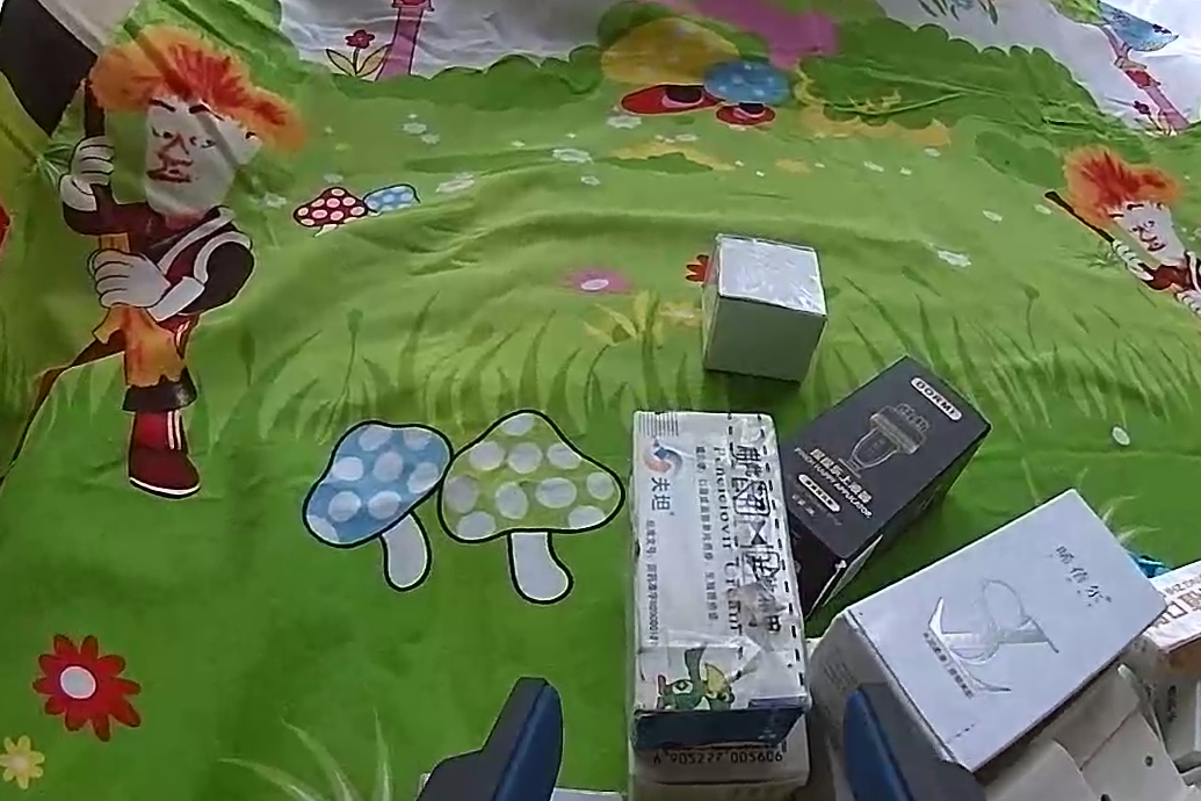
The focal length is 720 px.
[request] If a hand at the photo's centre retreats from the silver-white box @ 1003,635, does it go right or left?
[reply] left
[request] Suppose someone pokes the black box @ 881,461 so it slides right in the picture; does it go toward the centre or away from the centre of the frame?
[reply] away from the centre
